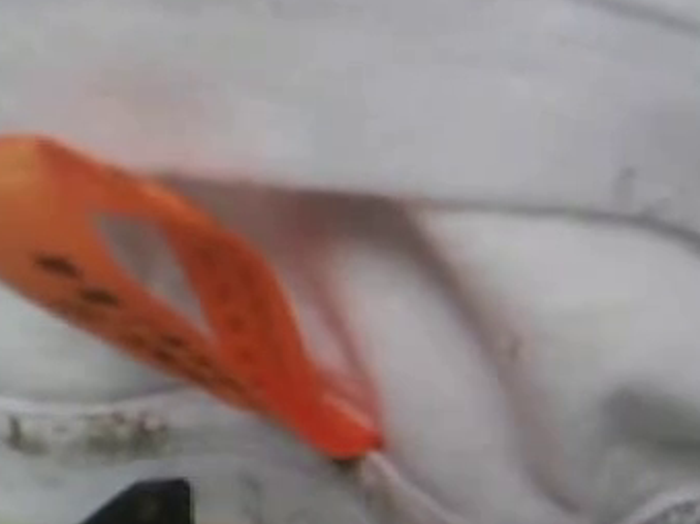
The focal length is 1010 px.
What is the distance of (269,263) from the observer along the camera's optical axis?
87 millimetres

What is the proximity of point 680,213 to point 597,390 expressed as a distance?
1.7cm

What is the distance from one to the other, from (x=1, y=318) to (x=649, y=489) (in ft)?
0.201

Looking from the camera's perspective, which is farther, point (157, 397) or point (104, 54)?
point (157, 397)

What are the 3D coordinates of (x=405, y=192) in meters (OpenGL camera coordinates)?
(0.004, 0.005, -0.074)

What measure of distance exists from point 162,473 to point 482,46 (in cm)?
6.0

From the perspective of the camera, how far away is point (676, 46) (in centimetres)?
6.6

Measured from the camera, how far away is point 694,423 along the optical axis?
0.276 feet

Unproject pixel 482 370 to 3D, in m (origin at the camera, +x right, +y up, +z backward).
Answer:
(0.011, -0.009, -0.087)

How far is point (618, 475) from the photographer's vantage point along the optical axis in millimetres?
90

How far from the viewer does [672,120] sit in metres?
0.069

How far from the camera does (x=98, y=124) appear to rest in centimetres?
7.5

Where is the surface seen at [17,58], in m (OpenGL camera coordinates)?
(-0.023, 0.014, -0.073)

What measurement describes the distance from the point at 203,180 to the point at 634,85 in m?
0.032

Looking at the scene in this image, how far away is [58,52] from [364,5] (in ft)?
0.070

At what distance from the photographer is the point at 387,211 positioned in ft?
0.259

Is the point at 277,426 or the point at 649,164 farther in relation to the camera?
the point at 277,426

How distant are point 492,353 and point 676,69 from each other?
0.029 metres

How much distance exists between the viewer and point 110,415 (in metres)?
0.103

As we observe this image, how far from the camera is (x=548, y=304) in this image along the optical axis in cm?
7.8
